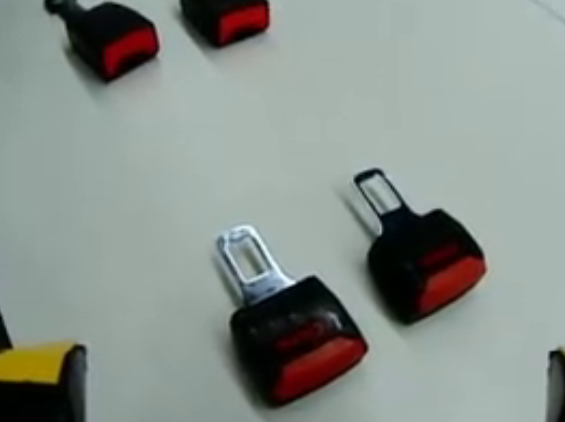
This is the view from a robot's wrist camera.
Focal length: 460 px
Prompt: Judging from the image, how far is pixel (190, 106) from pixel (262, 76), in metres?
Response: 0.057

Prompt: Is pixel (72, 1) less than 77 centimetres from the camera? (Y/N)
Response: Y

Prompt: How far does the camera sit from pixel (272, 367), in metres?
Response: 0.182

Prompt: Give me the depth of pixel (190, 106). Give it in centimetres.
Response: 29.2

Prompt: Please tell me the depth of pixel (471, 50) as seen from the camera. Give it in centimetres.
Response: 35.3

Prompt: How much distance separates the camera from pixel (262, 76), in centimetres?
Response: 31.2

